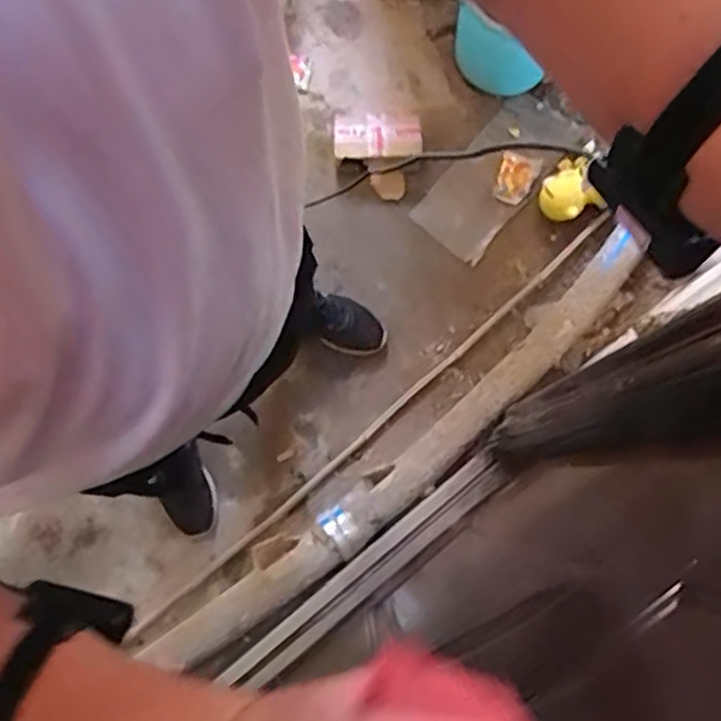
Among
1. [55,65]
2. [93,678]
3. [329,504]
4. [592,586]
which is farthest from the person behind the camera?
[329,504]

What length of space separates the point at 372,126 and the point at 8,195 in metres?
1.490

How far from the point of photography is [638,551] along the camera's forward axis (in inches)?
49.77

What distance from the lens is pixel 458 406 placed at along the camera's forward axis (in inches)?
59.65

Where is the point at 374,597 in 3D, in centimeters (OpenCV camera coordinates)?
(2.8, 48.1, 140.5)

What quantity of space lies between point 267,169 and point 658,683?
4.075 feet

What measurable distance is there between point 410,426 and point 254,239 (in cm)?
119.0

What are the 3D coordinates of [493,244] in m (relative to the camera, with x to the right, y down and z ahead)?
(0.329, -0.288, 1.716)

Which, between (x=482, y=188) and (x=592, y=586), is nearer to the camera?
(x=592, y=586)

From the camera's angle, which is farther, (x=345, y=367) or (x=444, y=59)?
(x=444, y=59)

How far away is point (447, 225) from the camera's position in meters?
1.718

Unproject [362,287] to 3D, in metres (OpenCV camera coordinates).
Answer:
(0.006, -0.175, 1.658)

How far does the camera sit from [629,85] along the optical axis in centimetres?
26.6

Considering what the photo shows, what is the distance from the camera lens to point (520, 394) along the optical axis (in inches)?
59.79

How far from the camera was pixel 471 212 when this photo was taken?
5.656 feet

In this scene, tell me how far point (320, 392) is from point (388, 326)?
226 millimetres

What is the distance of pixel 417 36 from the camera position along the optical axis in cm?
180.5

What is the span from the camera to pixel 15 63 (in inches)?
8.63

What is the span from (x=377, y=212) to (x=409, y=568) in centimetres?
84.3

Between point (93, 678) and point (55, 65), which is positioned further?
point (93, 678)

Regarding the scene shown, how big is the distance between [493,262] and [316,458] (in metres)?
0.647

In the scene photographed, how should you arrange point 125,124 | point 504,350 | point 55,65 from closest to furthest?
point 55,65, point 125,124, point 504,350

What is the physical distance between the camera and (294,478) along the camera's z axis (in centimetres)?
154.9
